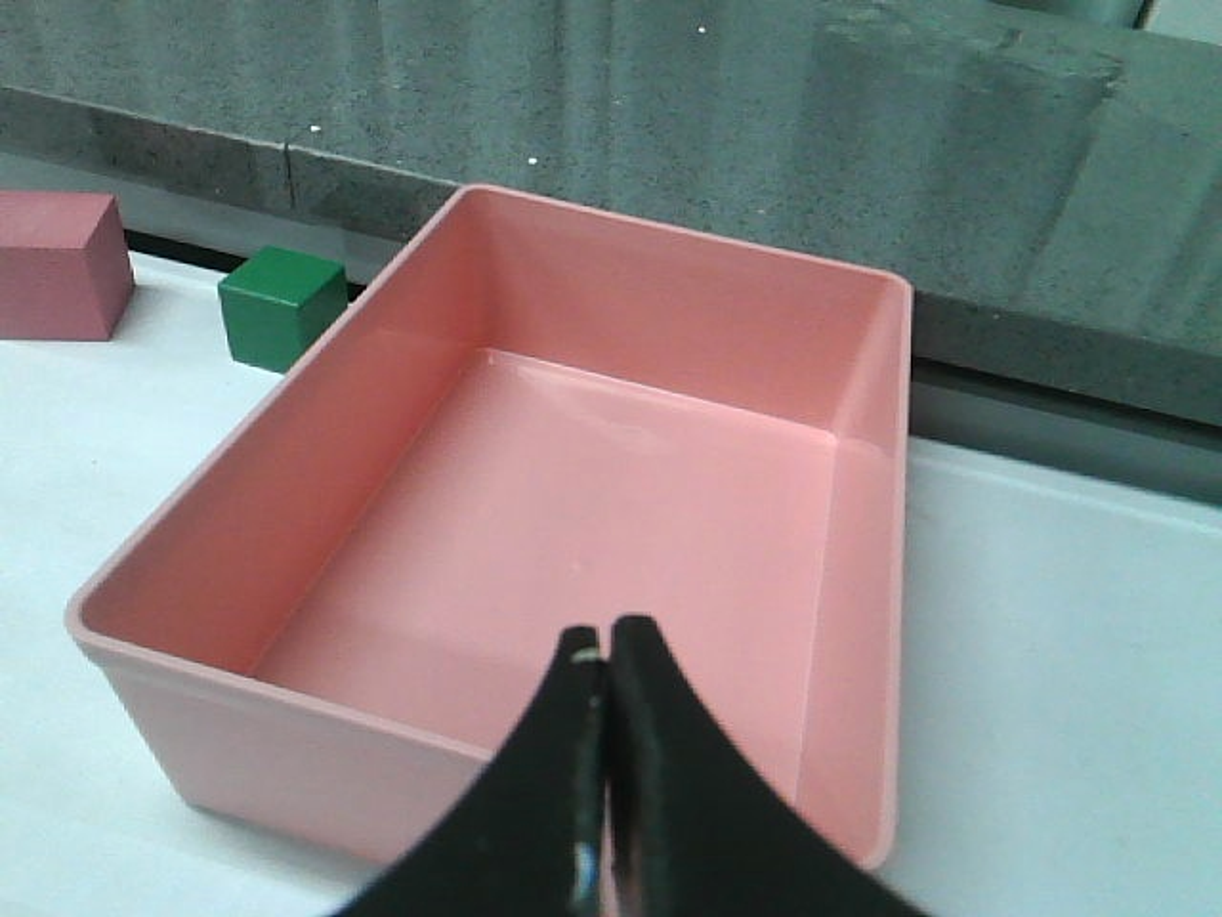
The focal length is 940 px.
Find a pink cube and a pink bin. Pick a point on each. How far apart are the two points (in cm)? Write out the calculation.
Pink cube: pixel (65, 268), depth: about 49.8 cm
Pink bin: pixel (579, 415), depth: about 52.1 cm
Difference in the image plane: about 27.9 cm
Depth difference = 52.1 - 49.8 = 2.3 cm
Total distance = sqrt(difference in the image plane^2 + depth difference^2) = sqrt(27.9^2 + 2.3^2) = 28.0 cm
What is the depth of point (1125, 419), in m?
0.515
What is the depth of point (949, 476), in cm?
52.4
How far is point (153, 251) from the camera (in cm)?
60.6
